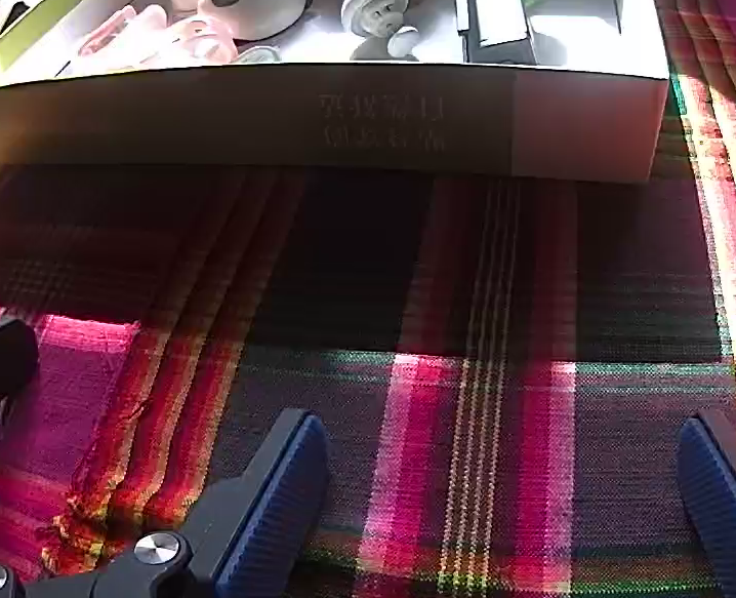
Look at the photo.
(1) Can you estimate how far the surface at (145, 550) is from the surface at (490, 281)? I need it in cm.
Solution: 10.0 cm
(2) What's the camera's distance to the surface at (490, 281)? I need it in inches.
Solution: 5.8 in
